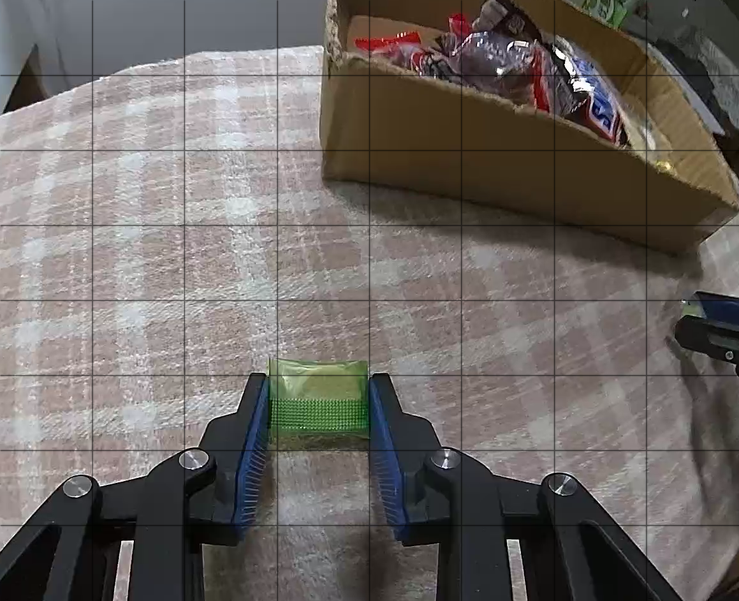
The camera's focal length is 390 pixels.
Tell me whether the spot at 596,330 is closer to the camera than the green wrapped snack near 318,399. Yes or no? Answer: no
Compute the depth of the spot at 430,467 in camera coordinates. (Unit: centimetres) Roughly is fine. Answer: 8
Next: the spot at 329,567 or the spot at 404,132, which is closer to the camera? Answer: spot at 329,567
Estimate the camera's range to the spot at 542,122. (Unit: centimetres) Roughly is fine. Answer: 12
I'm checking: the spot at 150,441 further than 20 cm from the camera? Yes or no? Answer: no
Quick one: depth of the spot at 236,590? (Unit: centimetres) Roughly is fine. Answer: 10
